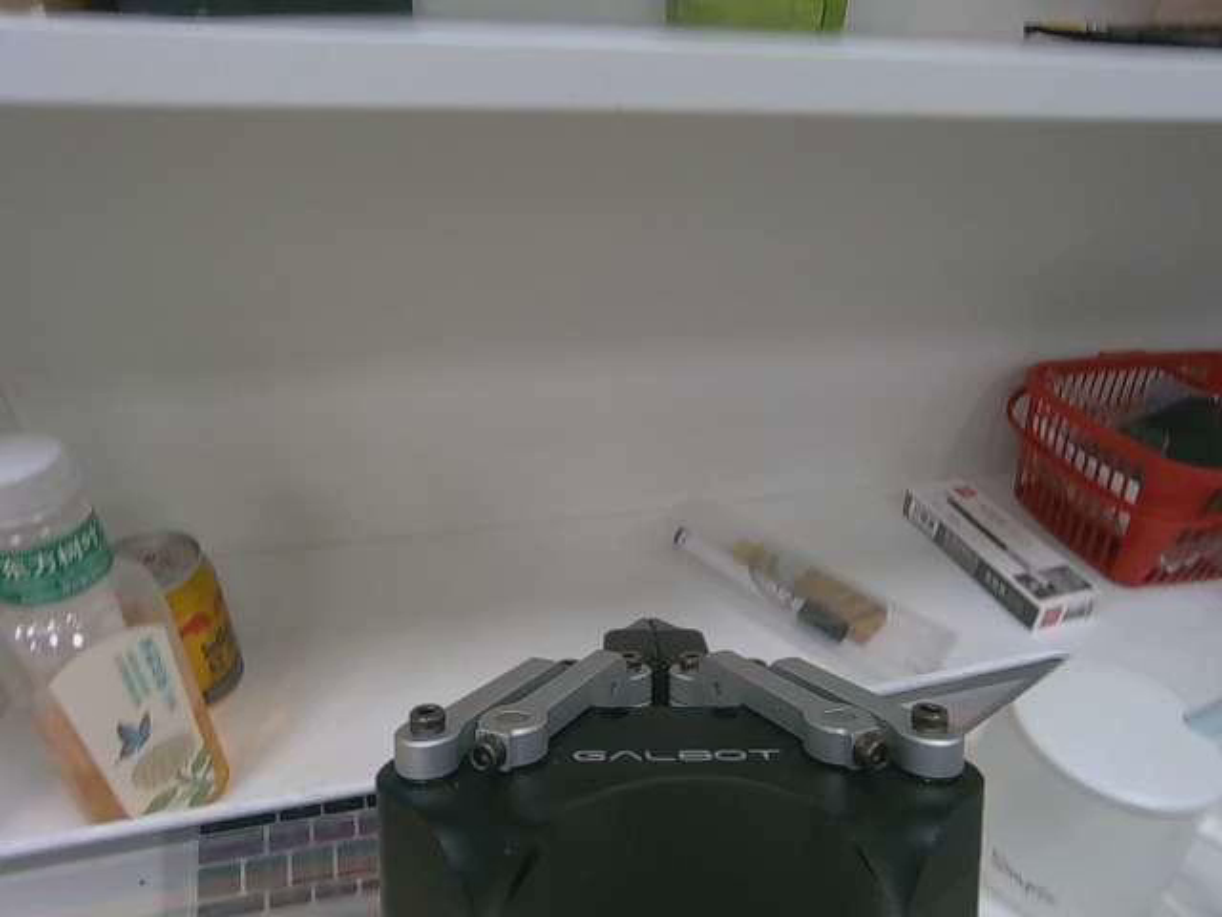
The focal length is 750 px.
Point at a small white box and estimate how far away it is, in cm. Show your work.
Pixel: (997, 554)
Endpoints: (924, 486), (1073, 617)
Span in pixels = √((1073 - 924)² + (617 - 486)²) = 198 px
Real span ≈ 14.6 cm
Distance from the camera = focal length · real span / span in pixels = 750 · 14.6 / 198 = 55.3 cm
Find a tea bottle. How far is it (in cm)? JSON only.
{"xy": [77, 660], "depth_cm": 29.6}
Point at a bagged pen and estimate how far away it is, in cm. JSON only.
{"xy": [802, 595], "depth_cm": 50.7}
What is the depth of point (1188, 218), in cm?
58.0
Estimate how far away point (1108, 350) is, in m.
0.633
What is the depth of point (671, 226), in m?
0.486
